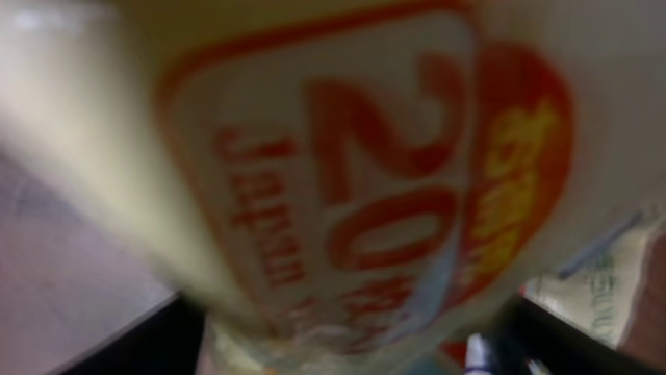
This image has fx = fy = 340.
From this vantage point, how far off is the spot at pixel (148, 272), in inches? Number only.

3.5

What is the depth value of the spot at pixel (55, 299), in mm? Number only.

88

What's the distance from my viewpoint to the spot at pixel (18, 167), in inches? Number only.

2.8

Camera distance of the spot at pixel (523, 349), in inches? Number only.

2.6

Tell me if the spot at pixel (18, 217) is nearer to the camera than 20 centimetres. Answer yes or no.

Yes.

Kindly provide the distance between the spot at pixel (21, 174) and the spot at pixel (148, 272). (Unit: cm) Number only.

3.6

